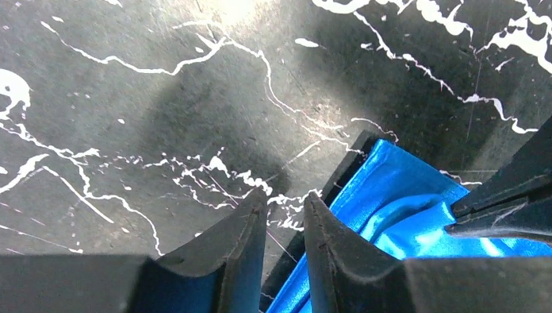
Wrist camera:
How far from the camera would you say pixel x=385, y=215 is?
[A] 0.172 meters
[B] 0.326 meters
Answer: A
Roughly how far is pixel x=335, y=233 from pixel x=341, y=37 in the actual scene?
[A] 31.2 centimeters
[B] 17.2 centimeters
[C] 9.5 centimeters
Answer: C
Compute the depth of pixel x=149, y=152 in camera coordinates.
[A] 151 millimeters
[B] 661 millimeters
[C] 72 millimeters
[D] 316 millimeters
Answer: A
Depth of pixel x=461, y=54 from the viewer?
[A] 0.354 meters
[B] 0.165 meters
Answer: B
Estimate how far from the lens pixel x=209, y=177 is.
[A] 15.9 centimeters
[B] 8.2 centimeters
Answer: A
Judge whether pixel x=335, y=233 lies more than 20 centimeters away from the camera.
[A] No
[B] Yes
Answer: A
